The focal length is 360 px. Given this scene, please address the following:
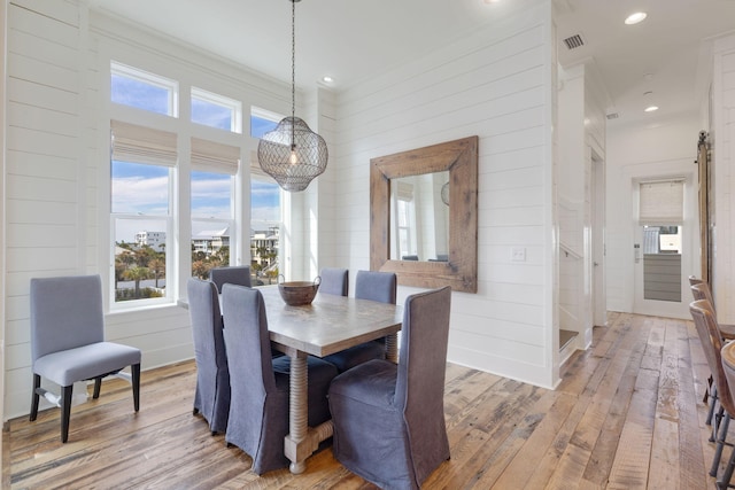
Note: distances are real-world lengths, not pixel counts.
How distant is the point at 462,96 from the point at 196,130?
2.80 meters

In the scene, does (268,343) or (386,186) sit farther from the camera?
(386,186)

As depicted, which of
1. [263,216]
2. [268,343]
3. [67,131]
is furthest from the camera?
[263,216]

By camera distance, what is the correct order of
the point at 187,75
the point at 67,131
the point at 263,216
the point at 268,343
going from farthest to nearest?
1. the point at 263,216
2. the point at 187,75
3. the point at 67,131
4. the point at 268,343

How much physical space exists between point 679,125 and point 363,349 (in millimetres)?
6089

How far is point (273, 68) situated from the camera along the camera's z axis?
424 cm

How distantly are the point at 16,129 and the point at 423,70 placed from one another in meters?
3.60

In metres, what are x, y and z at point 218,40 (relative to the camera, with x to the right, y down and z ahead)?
(-1.51, -2.07, 3.68)

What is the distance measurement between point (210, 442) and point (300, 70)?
12.7 feet

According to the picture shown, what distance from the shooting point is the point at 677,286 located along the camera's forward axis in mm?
5633

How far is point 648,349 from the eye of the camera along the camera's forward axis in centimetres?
412

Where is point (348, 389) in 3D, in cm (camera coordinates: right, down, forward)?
(-11, 83, 207)

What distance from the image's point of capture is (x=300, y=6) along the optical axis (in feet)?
10.2

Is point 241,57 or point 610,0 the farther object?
point 241,57

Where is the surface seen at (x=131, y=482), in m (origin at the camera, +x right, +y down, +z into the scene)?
(-1.28, 1.29, 1.96)

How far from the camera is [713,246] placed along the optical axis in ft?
12.6

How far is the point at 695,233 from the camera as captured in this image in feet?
17.9

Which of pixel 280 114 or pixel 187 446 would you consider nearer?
pixel 187 446

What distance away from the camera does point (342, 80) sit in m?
4.57

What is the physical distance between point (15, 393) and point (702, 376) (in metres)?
5.69

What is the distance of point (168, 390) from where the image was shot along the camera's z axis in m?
3.07

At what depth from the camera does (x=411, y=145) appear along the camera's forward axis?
4.11 m

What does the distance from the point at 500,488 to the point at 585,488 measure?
450 millimetres
